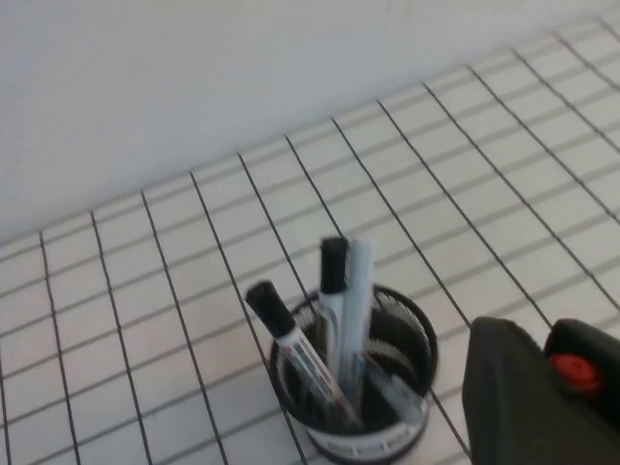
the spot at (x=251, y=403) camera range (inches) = 16.4
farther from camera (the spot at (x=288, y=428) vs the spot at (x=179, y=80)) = spot at (x=179, y=80)
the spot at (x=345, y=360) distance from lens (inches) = 12.8
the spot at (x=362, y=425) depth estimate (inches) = 12.7
